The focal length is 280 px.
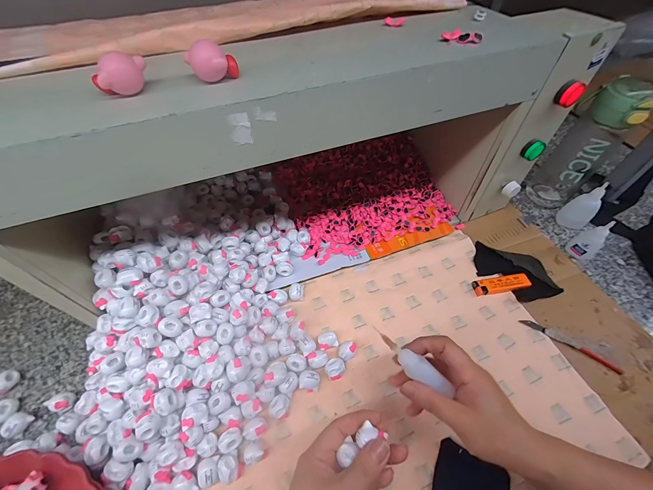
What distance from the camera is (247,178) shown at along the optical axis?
0.531 m

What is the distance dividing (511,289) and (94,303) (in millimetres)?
551

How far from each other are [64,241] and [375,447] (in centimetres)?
43.8

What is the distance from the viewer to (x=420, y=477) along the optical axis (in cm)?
29.1

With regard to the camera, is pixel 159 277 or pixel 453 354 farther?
pixel 159 277

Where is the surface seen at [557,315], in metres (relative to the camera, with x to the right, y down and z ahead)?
(0.319, 0.098, 0.384)

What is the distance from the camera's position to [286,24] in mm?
295

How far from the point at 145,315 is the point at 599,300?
601 mm

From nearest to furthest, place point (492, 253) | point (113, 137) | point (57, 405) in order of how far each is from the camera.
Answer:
point (113, 137), point (57, 405), point (492, 253)

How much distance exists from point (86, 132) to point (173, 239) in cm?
19.1

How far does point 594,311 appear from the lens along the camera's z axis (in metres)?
0.390

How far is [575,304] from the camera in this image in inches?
15.56

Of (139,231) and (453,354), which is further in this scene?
(139,231)

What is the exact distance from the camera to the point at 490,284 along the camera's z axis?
16.13 inches

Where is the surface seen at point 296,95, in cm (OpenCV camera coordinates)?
(-2.4, -12.3, 22.7)

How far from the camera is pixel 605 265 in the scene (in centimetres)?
43.9

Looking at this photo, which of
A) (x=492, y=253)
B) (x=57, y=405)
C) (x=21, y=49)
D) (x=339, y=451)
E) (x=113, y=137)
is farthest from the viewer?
(x=492, y=253)

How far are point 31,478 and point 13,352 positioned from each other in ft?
0.625

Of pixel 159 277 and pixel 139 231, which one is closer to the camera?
pixel 159 277

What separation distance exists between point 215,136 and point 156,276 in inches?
7.93

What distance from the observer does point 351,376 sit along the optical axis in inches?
13.75

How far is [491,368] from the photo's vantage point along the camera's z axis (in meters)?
0.352

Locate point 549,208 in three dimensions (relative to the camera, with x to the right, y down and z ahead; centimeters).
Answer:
(41.1, -6.7, 51.0)
